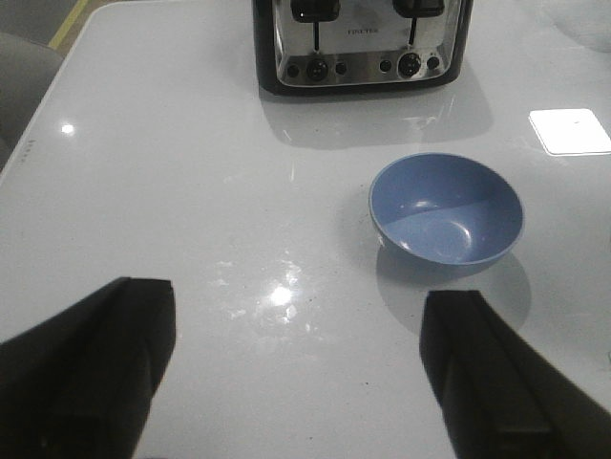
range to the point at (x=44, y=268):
45.7 centimeters
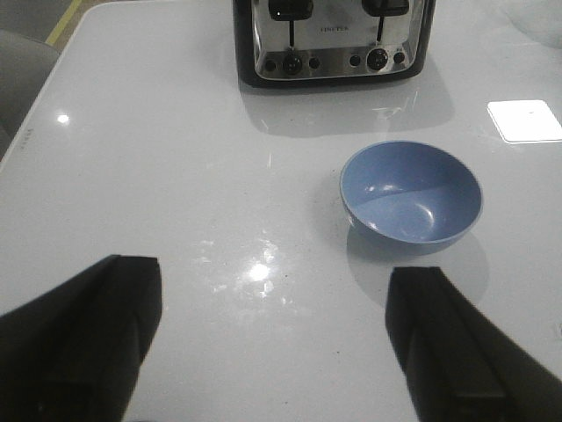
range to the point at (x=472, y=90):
60.9 centimeters
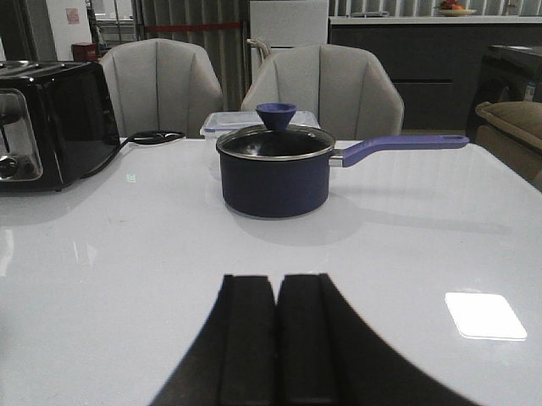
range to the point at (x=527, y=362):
33.7 centimeters
